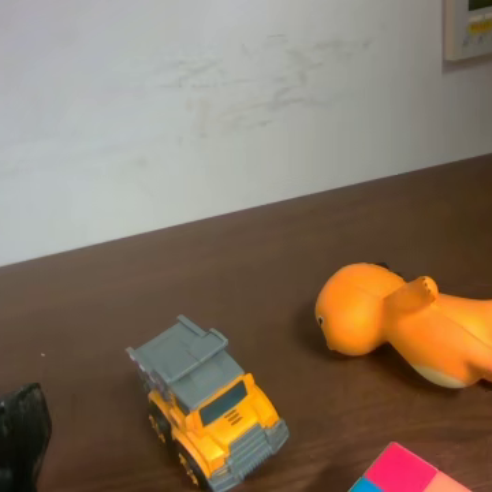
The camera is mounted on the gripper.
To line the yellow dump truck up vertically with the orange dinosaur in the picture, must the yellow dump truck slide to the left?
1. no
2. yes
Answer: 1.
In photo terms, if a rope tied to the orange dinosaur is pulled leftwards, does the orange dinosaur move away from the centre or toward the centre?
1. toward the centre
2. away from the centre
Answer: 1.
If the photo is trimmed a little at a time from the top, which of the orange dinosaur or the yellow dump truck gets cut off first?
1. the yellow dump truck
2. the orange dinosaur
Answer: 2.
